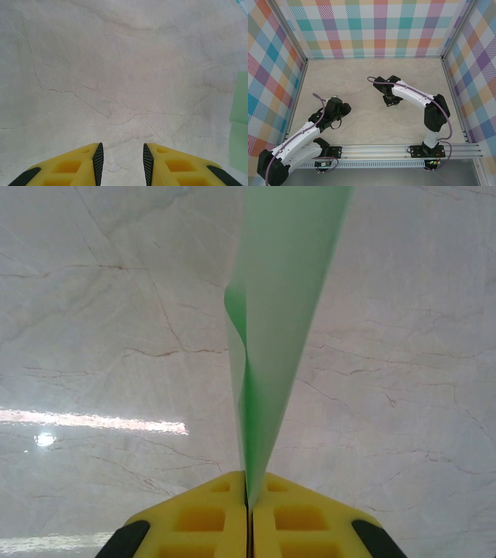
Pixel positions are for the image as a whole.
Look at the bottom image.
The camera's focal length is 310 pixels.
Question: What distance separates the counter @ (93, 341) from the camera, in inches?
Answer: 6.7 inches

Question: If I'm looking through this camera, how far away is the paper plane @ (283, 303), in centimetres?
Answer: 14.1 centimetres

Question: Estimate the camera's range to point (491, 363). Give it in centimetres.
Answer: 27.5 centimetres

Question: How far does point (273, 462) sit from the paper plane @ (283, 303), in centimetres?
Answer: 13.9 centimetres

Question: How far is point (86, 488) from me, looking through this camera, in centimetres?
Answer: 19.8 centimetres

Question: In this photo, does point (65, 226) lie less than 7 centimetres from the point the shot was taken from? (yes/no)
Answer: no

